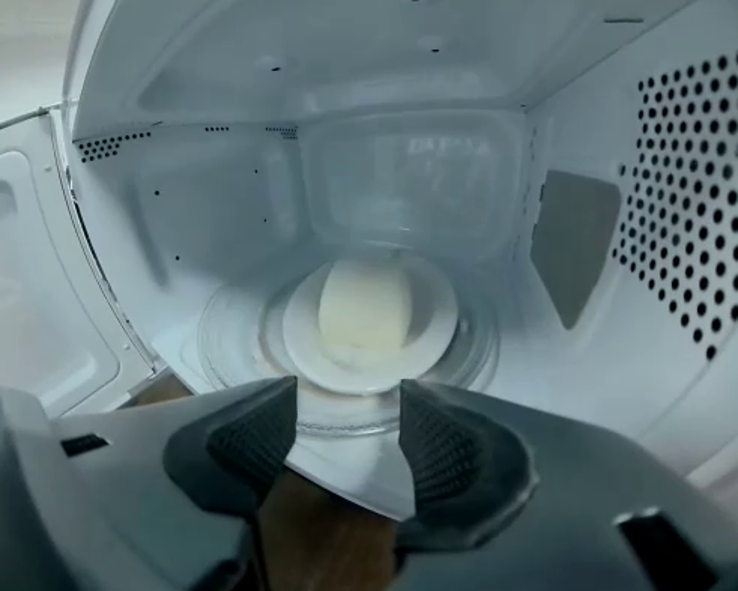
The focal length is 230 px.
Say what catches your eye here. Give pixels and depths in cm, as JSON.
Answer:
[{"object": "white dish", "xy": [362, 313], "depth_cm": 13.9}]

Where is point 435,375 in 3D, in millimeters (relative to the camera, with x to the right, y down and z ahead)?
(41, 50, 137)

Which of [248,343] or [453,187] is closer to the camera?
[248,343]

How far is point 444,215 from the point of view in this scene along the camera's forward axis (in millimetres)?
264

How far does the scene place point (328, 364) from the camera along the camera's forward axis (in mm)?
135

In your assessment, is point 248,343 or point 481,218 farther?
point 481,218

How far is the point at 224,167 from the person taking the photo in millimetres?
190

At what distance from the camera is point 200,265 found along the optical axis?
0.631 ft

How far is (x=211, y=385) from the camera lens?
0.129m

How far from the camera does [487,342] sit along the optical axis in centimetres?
15.6

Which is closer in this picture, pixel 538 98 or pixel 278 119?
pixel 538 98

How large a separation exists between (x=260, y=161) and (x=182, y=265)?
0.156m

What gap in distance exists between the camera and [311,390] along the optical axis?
0.129 meters

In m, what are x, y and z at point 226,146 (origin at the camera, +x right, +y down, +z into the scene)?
(-0.148, -0.153, 0.181)

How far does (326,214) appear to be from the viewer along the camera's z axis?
0.321 metres

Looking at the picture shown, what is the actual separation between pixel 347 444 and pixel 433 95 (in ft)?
0.929

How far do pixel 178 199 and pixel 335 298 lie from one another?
0.568 ft

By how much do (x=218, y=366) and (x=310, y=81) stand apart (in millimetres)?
245
